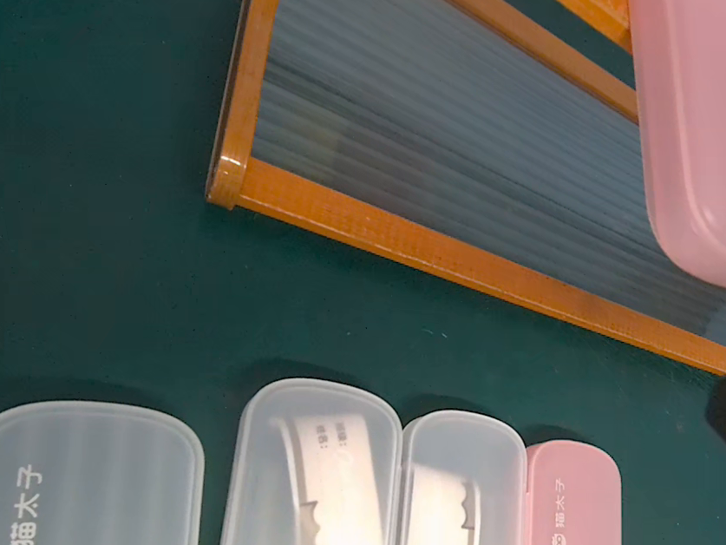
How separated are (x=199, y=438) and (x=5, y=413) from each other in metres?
0.064

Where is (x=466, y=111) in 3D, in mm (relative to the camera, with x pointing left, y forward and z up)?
(-64, 350, 87)

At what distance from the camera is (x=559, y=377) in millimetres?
341

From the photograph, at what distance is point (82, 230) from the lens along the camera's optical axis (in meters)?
0.268

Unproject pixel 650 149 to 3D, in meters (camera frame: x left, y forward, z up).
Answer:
(-0.091, 0.174, 0.036)

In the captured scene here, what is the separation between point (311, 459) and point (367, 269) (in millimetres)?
96

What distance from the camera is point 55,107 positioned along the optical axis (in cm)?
27.8

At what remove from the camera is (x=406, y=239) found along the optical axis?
0.305 meters

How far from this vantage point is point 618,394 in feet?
1.164

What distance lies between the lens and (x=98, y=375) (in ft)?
0.835

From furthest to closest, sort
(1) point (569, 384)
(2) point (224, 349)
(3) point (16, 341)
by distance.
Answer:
1. (1) point (569, 384)
2. (2) point (224, 349)
3. (3) point (16, 341)

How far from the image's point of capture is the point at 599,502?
31.4 centimetres

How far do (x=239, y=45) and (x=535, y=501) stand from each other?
0.827 ft

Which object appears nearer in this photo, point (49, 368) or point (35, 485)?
point (35, 485)

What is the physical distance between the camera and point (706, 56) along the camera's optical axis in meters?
0.176

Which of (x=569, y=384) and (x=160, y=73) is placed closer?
(x=160, y=73)

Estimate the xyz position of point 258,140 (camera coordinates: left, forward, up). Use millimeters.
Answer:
(43, 293, 54)

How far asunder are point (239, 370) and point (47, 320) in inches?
2.78

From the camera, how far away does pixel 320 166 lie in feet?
0.993

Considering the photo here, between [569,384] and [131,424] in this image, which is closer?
[131,424]

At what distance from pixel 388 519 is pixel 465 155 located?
0.192 metres

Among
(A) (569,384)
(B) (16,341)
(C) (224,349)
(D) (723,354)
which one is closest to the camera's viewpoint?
(B) (16,341)

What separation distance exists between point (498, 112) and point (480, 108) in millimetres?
13
